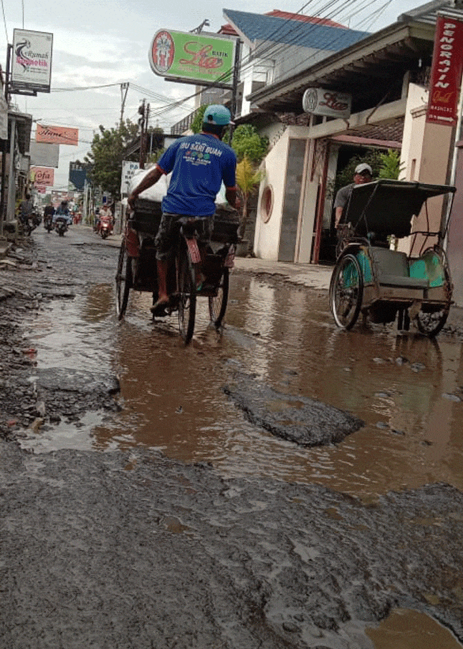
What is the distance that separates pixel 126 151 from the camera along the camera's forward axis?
5444 centimetres

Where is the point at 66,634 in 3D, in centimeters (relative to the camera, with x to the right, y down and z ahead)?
(-40, 76, 179)

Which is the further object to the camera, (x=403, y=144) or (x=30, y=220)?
(x=30, y=220)

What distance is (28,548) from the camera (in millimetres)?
2230

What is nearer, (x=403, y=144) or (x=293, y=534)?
(x=293, y=534)

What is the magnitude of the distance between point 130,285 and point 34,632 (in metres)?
5.28

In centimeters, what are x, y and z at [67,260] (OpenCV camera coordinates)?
(-357, -140, 1595)

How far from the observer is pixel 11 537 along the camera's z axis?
2.30 meters

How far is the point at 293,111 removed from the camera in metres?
22.0

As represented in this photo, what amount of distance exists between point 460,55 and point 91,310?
7.54 metres

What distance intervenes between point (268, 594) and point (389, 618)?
34 centimetres

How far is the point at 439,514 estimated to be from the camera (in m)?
2.84

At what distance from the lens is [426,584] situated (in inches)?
88.3

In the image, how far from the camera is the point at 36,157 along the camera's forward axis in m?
63.8

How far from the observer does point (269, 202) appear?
912 inches

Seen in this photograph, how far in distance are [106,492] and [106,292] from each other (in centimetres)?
725

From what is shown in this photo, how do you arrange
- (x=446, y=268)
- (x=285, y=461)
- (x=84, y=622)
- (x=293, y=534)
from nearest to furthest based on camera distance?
1. (x=84, y=622)
2. (x=293, y=534)
3. (x=285, y=461)
4. (x=446, y=268)

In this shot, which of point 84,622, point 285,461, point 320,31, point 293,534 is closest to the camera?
point 84,622

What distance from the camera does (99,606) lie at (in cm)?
192

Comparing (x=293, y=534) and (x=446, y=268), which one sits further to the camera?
(x=446, y=268)

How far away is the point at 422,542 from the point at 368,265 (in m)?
5.23

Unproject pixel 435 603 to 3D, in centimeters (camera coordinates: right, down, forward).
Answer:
(59, 81, 213)

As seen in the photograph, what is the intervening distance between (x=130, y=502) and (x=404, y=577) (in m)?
1.01
